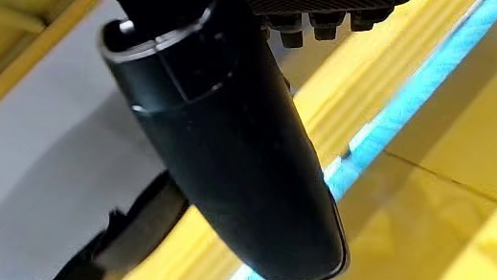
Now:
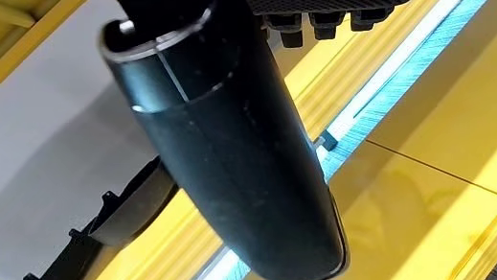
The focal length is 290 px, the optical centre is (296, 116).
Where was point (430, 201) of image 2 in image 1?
[457, 222]
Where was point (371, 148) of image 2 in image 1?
[389, 160]
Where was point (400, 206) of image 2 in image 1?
[423, 225]
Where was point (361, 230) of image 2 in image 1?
[379, 249]
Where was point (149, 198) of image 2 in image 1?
[154, 218]
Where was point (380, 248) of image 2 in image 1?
[401, 271]
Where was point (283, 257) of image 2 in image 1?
on the gripper
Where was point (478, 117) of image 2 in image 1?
out of view
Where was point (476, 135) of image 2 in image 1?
out of view
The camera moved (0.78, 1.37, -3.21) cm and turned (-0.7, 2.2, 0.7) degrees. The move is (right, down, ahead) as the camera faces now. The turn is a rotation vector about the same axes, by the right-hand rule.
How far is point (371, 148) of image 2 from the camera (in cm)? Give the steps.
Match in image 1: (389, 160)
Lens distortion: small
Without the rotation = (389, 160) rotated by (0.7, -2.2, -0.7) degrees = (377, 155)
Shift in y = 155 - 148 = 7 px, too small to triangulate
Estimated depth ~ 80.1 cm
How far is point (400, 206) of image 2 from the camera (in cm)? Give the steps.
Match in image 1: (423, 225)
Lens distortion: small
Without the rotation = (423, 225) rotated by (0.7, -2.2, -0.7) degrees = (411, 218)
Shift in y = 218 - 206 = 12 px
Pixels from centre = 218 - 116 = 102 px
Depth = (focal length * move down - pixels from centre * move ahead) / shift = (290 * 1.37 - 102 * (-3.21)) / 12 = (397.3 - (-327.42)) / 12 = 724.72 / 12 = 60.4 cm
